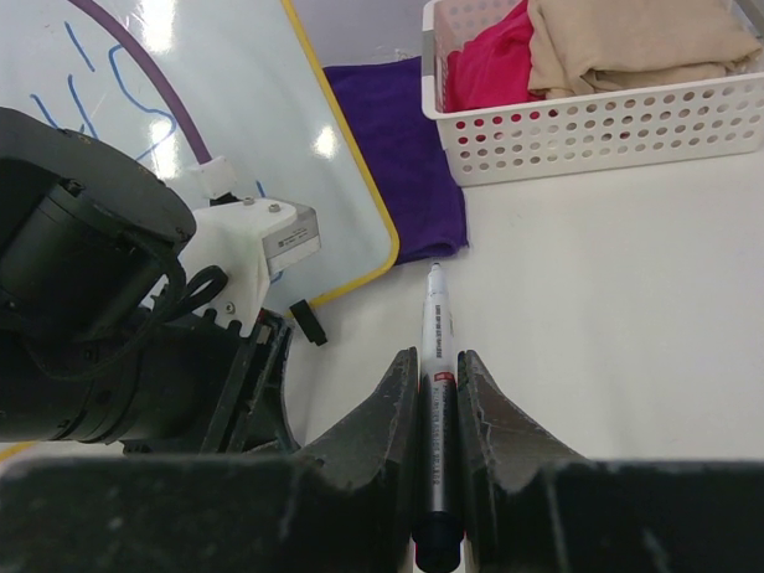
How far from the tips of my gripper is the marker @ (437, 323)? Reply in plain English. Straight-line range from the fingertips to the marker @ (437, 323): 2.0cm.
